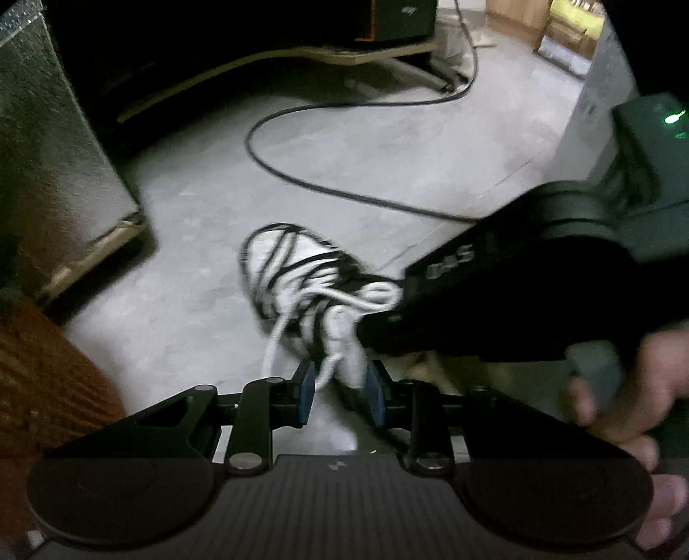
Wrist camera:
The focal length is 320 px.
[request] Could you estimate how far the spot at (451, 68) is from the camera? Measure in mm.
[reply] 535 millimeters.
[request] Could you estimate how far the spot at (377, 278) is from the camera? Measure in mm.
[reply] 229 millimeters.
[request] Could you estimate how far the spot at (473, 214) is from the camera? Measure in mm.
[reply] 382 millimeters.
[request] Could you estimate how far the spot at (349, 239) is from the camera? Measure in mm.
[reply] 362 millimeters.
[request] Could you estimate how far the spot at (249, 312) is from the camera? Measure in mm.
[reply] 318 millimeters.
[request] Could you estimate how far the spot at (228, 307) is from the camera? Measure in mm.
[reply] 322 millimeters.
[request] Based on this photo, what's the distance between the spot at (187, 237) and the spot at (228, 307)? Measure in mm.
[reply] 127 millimeters.
